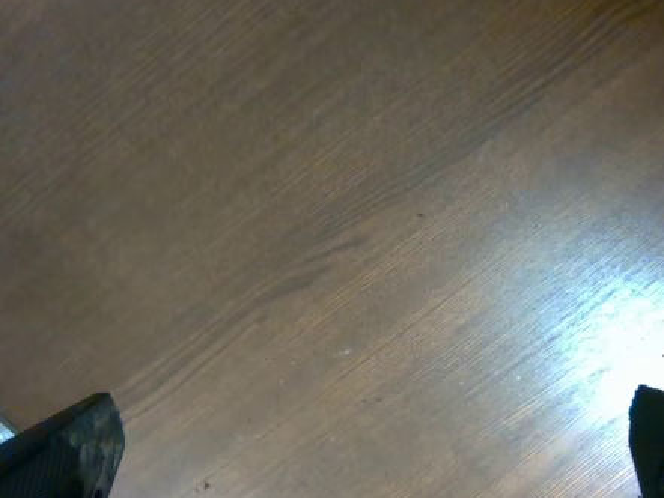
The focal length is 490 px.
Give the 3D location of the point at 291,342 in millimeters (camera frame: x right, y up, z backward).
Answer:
(-31, -72, -378)

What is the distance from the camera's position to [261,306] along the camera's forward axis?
14.80 inches

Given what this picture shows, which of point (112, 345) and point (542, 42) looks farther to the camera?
point (112, 345)

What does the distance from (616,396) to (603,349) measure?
4.1cm

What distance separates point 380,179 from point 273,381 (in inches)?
6.90

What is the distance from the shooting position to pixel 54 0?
0.36m

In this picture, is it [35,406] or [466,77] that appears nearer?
[466,77]

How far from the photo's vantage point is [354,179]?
0.36 m

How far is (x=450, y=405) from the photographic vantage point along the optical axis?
0.38 m

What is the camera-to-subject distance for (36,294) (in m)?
0.38

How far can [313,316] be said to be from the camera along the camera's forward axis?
376 millimetres

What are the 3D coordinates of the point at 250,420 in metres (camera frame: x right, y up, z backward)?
(-0.063, -0.134, -0.385)

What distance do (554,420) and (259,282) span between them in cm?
25.7

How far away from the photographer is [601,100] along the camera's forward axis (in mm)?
354

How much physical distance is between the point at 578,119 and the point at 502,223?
9.7 centimetres

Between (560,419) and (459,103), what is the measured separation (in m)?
0.26

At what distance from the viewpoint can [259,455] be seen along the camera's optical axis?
38.8cm

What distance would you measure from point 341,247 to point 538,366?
0.18 meters

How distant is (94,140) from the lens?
367 millimetres

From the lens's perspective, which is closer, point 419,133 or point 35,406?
point 419,133

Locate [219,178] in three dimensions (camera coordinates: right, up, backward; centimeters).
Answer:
(-8.3, 5.3, -36.7)
